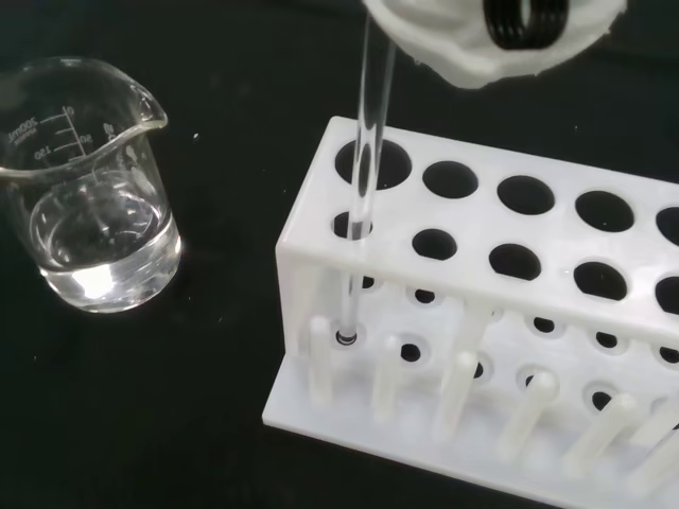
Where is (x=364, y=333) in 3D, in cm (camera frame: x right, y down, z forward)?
(1.0, 3.7, 30.6)

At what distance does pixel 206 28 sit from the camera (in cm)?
44.2

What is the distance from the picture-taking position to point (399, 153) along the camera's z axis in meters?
0.261

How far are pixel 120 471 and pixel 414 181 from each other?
168 mm

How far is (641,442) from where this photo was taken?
0.261 meters

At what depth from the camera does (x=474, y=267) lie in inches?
8.77

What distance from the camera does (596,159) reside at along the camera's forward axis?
0.379 meters

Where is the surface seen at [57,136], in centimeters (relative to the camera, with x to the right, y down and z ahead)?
(-12.7, -5.3, 29.2)

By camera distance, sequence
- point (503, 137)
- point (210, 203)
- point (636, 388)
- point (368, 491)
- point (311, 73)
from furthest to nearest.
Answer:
1. point (311, 73)
2. point (503, 137)
3. point (210, 203)
4. point (636, 388)
5. point (368, 491)

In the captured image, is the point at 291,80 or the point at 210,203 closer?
the point at 210,203

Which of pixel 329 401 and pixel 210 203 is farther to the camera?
pixel 210 203

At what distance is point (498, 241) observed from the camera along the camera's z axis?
230 mm

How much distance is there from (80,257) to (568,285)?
0.656 ft

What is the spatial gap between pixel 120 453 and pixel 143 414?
0.060 ft

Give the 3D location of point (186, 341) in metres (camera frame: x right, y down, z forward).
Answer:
(-0.073, 0.041, 0.304)

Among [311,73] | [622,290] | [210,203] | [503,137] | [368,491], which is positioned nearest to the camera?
[622,290]

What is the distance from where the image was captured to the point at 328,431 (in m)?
0.278

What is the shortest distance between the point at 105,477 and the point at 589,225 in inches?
8.42

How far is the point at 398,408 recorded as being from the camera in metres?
0.285

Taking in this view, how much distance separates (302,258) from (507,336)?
0.127 meters

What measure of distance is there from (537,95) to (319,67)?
0.139 meters

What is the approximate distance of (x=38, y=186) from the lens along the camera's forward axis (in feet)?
0.770

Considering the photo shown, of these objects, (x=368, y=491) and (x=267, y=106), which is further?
(x=267, y=106)
